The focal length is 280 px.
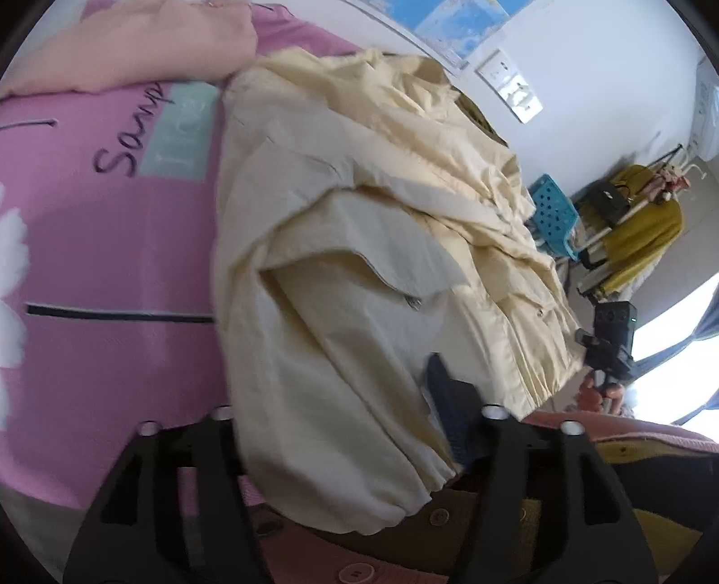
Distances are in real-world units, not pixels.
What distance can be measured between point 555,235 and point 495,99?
0.519 metres

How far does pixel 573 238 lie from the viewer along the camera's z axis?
29.49 inches

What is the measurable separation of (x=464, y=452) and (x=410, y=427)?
1.22 inches

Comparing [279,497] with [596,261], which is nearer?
[279,497]

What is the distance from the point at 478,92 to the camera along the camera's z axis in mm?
455

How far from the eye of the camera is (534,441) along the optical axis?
0.196 feet

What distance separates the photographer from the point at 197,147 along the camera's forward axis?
0.149 metres

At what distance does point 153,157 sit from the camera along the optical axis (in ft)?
0.410

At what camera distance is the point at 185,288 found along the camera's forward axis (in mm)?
115

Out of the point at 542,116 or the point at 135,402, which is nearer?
the point at 135,402

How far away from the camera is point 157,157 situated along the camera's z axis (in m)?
0.127

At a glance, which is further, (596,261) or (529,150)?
(596,261)

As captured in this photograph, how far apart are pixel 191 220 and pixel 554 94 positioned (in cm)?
83.3

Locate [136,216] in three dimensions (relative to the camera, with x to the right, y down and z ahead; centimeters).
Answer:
(-11.9, -4.0, 10.8)

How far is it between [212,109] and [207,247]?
0.141 metres

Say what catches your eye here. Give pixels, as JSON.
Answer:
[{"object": "pink bed", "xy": [112, 251]}, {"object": "jacket", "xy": [359, 251]}]

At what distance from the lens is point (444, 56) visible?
37.2cm

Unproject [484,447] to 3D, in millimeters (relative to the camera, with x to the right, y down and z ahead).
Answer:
(36, 45, 64)
